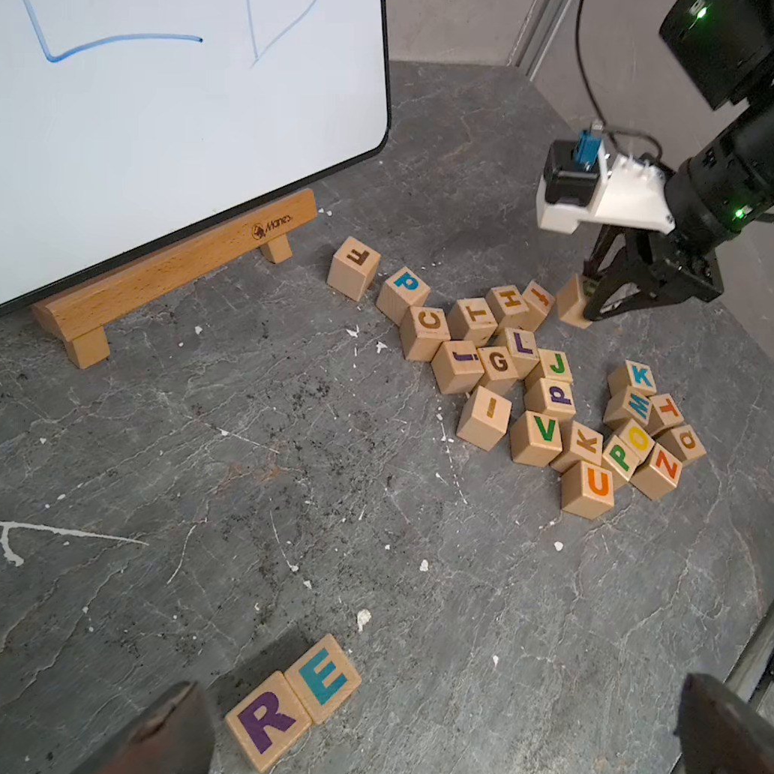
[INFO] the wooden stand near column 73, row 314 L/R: Left.
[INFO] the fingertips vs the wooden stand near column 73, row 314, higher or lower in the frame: Lower.
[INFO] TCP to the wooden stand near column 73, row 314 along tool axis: 20.0cm.
